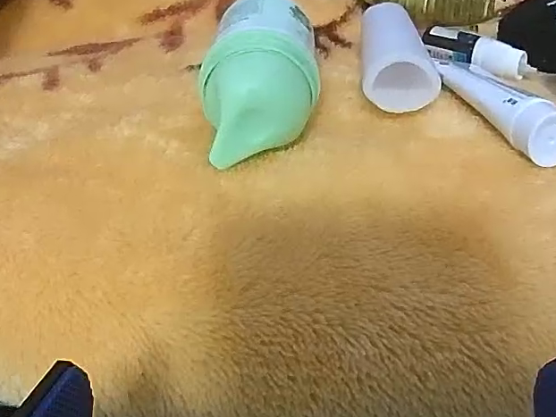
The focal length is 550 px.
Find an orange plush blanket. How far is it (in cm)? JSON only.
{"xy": [378, 283], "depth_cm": 17.0}
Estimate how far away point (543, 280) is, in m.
0.17
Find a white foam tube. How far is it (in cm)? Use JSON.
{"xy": [398, 73], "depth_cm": 22.0}
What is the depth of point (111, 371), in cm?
16.3
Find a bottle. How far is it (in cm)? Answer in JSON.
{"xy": [258, 81], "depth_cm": 19.3}
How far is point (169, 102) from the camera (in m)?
0.25
